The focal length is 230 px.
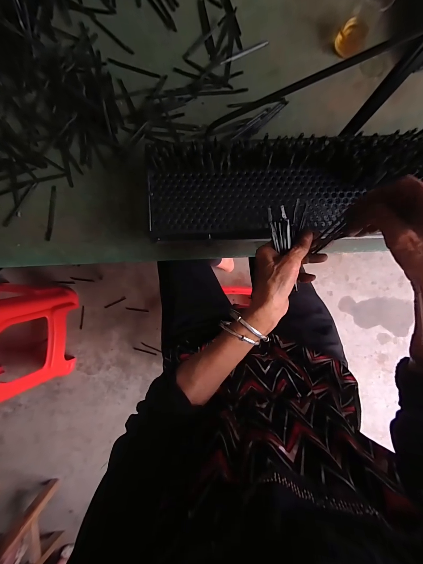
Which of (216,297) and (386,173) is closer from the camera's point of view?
(386,173)

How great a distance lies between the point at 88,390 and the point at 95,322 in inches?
12.36

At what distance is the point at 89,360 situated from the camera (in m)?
1.04

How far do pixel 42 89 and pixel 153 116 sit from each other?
212mm

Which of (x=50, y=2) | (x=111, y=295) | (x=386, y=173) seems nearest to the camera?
(x=386, y=173)

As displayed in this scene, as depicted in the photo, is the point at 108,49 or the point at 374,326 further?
the point at 374,326

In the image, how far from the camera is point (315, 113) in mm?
454

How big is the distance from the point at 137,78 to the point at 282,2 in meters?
0.30

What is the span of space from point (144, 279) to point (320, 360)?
80.4 cm

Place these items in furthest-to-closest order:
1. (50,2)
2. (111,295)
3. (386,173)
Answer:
(111,295) → (50,2) → (386,173)

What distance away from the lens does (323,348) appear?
435 mm

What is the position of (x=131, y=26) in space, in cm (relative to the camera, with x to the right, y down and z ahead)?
(-15.4, -48.9, 44.8)

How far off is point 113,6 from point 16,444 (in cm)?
157.6

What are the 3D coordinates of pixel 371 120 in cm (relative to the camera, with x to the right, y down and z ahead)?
(30.8, -31.1, 45.3)

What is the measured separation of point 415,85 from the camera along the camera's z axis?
433 mm

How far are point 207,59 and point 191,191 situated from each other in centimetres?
24.9

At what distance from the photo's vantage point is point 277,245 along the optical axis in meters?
0.31

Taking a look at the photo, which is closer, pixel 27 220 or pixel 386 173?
pixel 386 173

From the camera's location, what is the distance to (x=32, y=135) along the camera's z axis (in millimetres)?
448

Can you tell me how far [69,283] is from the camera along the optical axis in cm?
106.5

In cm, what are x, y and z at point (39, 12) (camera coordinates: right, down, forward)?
(-31.6, -49.4, 43.0)

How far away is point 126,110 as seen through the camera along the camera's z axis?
44.7cm

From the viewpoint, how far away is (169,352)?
1.528ft
